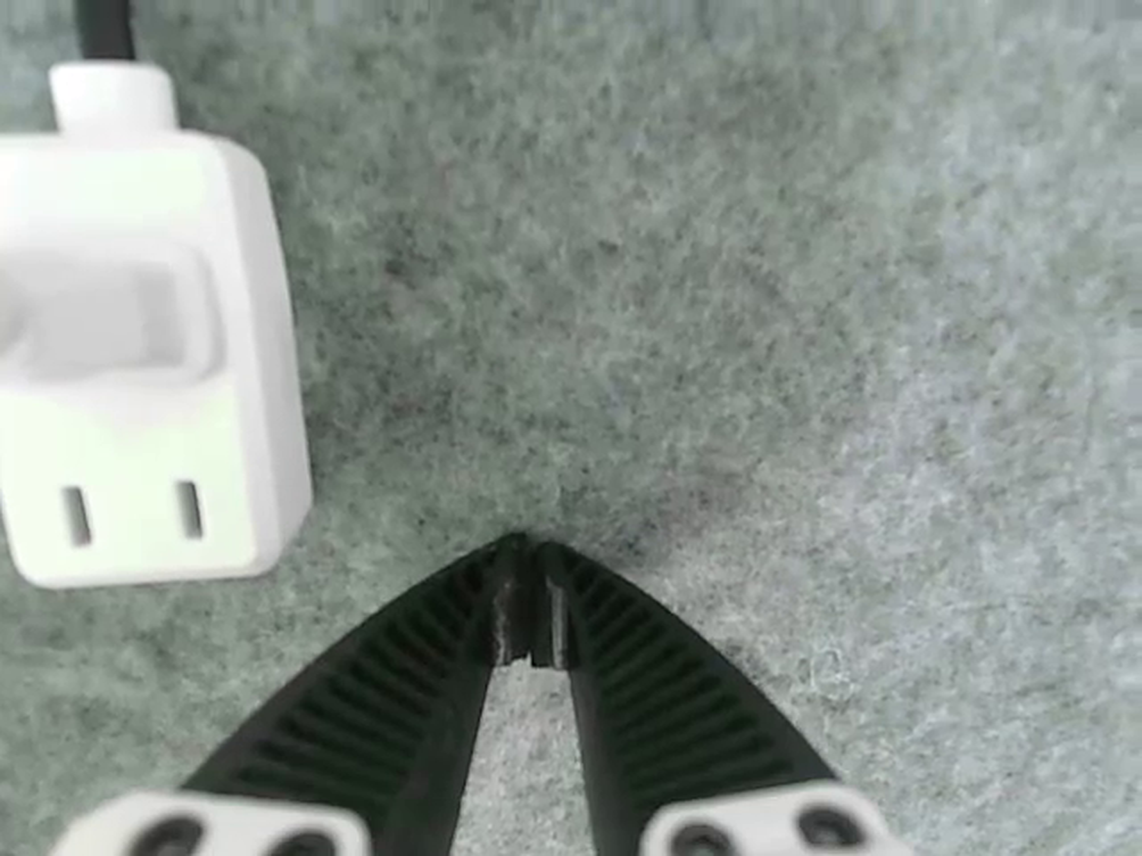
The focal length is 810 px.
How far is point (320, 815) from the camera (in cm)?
7.3
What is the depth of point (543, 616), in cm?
12.1
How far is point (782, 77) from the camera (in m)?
0.123
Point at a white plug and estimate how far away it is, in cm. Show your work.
Pixel: (156, 459)
Edge pixels: (129, 63), (161, 581)
Apparent size = √((161 − 129)² + (581 − 63)²) = 519 px
True size ≈ 6.5 cm
Distance from the camera = focal length × true size ÷ apparent size = 810 × 6.5 ÷ 519 = 10.1 cm
